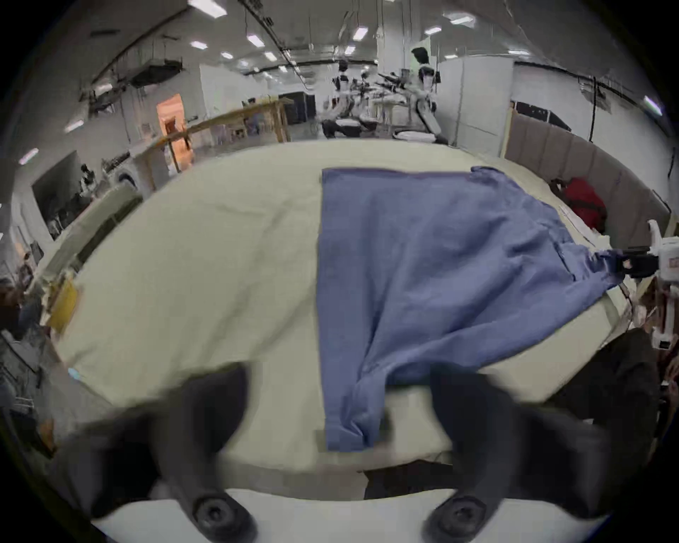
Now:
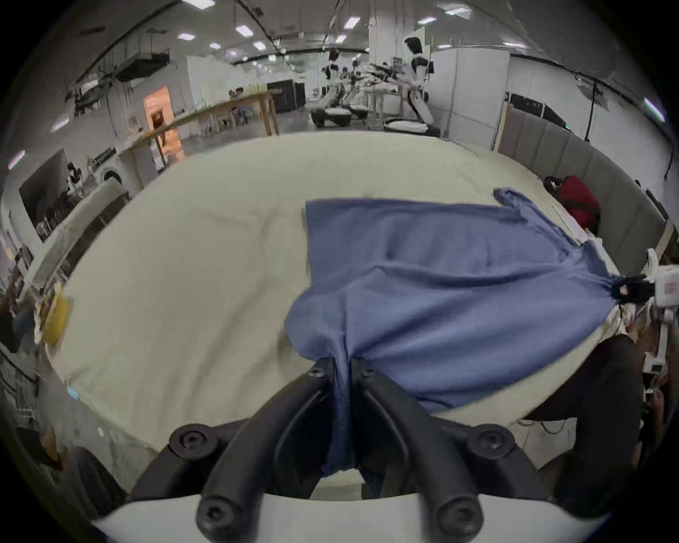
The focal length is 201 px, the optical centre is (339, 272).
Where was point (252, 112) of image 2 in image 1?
[264, 122]
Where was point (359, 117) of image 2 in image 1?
[369, 129]
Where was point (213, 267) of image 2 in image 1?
[224, 250]
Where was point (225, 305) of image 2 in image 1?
[234, 282]
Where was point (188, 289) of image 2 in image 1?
[198, 269]
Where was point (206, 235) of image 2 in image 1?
[219, 225]
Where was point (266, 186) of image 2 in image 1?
[278, 184]
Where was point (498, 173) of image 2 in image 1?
hidden
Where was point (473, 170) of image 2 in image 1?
hidden
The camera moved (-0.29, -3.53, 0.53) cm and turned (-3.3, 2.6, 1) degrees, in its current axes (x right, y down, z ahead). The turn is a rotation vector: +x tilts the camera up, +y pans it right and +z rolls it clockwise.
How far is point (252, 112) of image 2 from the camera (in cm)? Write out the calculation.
Match in image 1: (264, 122)
Lens distortion: too large to triangulate
Depth by eye ≈ 463.4 cm
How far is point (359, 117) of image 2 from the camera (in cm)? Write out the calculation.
Match in image 1: (369, 129)
Lens distortion: too large to triangulate
Depth by eye ≈ 366.7 cm
